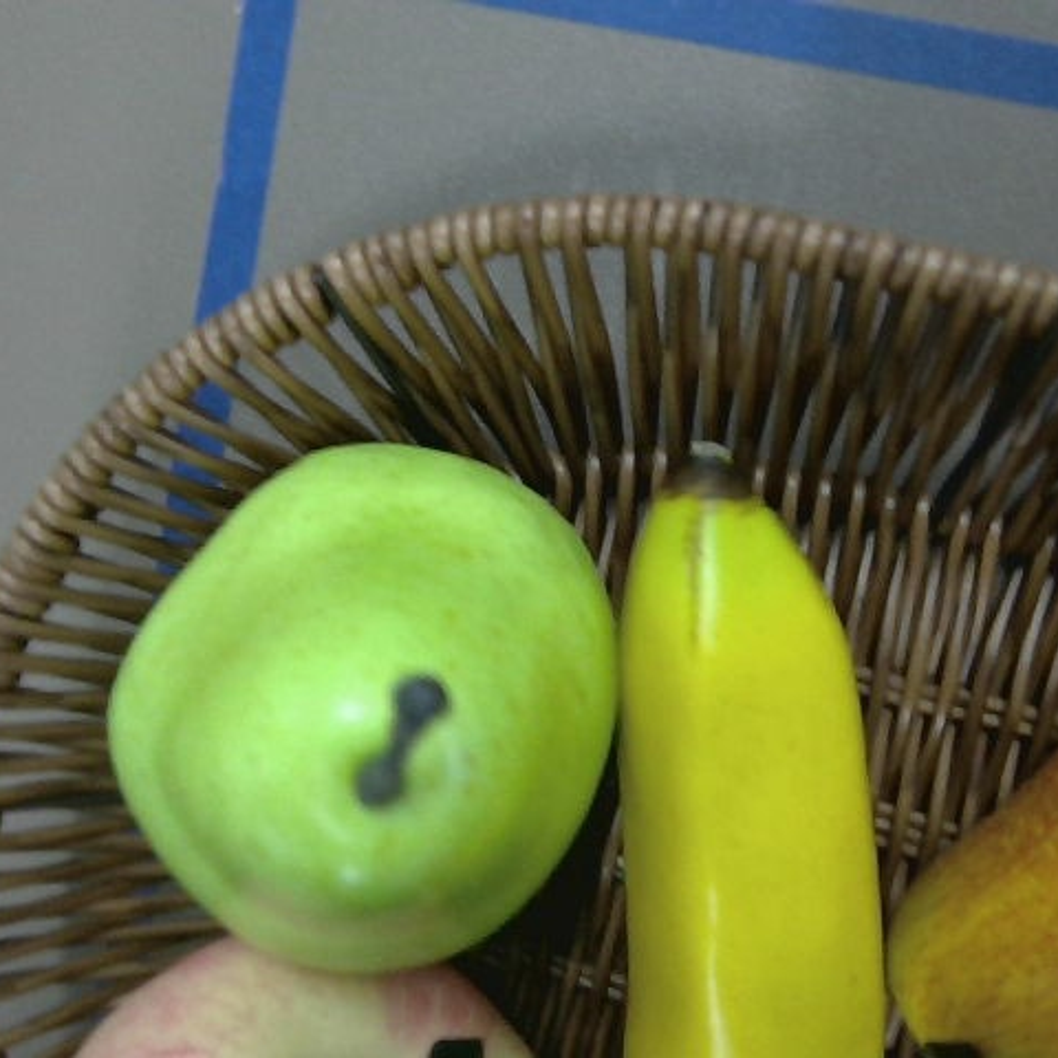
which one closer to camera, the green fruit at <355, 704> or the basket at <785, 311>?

the green fruit

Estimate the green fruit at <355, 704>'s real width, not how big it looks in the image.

roughly 73 millimetres

